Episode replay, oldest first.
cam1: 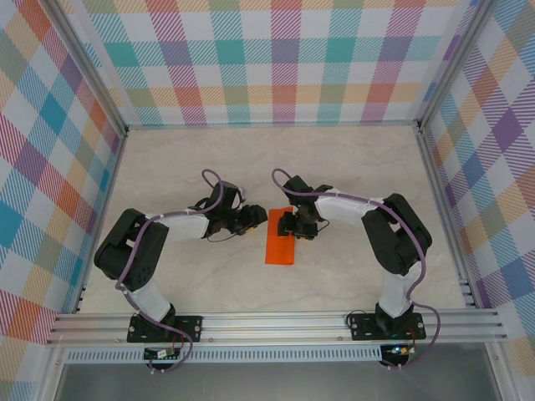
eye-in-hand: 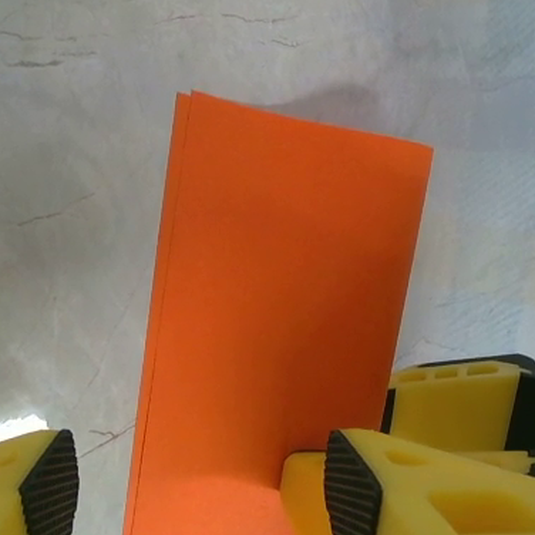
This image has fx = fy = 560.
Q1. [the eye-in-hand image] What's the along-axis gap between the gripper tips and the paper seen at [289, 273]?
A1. around 0.06 metres

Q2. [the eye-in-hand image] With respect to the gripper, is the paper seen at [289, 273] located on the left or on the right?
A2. right

